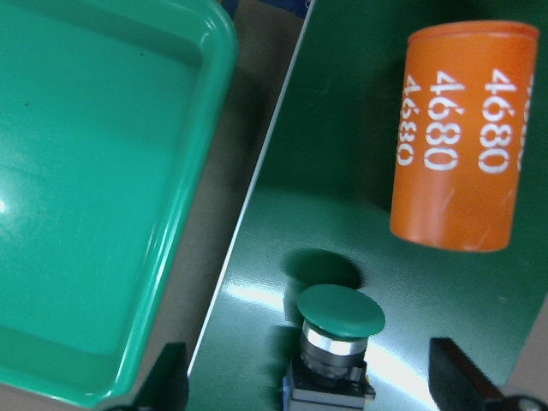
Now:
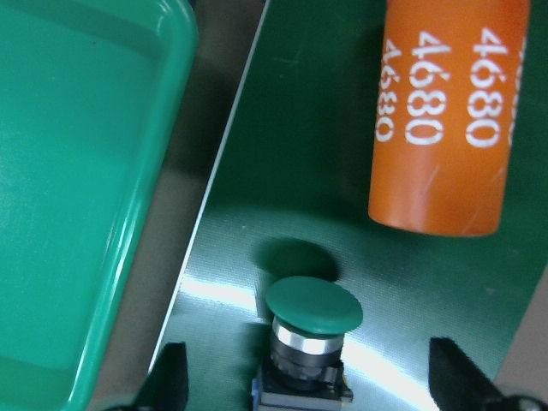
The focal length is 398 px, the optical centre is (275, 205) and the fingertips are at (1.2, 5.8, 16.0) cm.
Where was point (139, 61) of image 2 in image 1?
[183, 71]
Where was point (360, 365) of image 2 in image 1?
[380, 367]
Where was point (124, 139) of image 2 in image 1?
[169, 143]
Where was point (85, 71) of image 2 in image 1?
[133, 80]
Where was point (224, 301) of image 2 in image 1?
[258, 306]
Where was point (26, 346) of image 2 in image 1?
[73, 331]
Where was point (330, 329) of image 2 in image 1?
[355, 332]
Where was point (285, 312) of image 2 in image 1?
[314, 317]
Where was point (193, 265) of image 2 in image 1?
[231, 273]
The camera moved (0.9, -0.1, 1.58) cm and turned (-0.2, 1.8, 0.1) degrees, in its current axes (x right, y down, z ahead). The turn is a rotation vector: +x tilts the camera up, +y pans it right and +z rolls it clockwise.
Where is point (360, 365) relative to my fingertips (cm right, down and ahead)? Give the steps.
Same point in image 1: (380, 367)
Lens distortion: small
Corrected for the turn = (380, 367) rotated by (0.2, -1.8, -0.1) degrees = (367, 364)
Disparity in x = 367 - 360 = 7 px, too small to triangulate
Depth ~ 17.6 cm
Right of the camera = (x - centre x) * depth / focal length = (360 - 275) * 17.6 / 398 = 3.8 cm
Down from the camera = (y - centre y) * depth / focal length = (365 - 205) * 17.6 / 398 = 7.1 cm
Offset = (right, down, depth) - fingertips = (3.8, 7.1, 17.6) - (1.2, 5.8, 16.0) = (2.6, 1.3, 1.6) cm
Would closing now pinch that exact spot? maybe
